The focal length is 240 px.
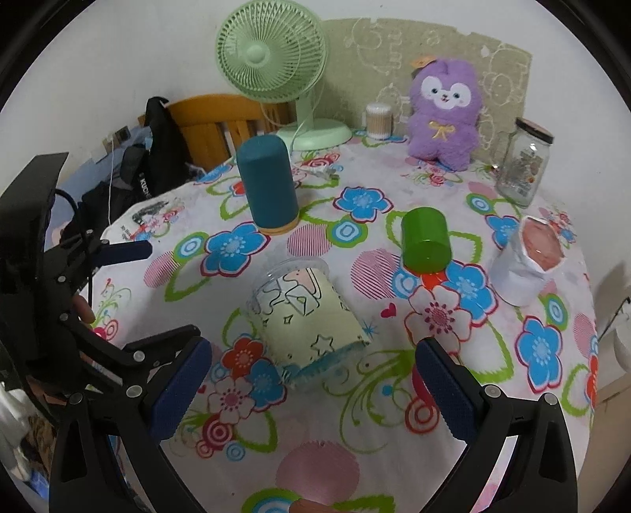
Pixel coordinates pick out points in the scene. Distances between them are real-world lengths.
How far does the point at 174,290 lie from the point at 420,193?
354 mm

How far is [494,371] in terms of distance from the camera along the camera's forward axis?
0.15m

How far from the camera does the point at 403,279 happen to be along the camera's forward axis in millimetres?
229

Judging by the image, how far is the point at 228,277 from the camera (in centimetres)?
25.4

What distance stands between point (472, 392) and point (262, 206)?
253 millimetres

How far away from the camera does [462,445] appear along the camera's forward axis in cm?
12.4

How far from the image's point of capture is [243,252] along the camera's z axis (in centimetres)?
27.5

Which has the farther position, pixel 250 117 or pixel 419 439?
pixel 250 117

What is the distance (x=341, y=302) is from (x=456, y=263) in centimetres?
15.9

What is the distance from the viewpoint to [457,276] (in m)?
0.22

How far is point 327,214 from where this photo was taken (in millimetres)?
303

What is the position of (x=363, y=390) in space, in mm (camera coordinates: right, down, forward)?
(38, 92, 168)

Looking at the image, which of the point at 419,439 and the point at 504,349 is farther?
the point at 504,349

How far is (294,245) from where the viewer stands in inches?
10.75

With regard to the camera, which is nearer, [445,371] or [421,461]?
[445,371]

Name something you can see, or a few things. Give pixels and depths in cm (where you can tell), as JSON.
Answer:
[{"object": "purple plush", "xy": [444, 115], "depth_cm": 30.2}, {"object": "floral tablecloth", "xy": [388, 424], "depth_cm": 14.8}, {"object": "green cup", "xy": [424, 239], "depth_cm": 19.9}, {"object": "clear plastic cup", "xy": [306, 322]}]

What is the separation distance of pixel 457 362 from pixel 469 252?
0.14 m

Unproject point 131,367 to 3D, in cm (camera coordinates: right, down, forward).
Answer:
(-9.7, 5.1, 9.3)
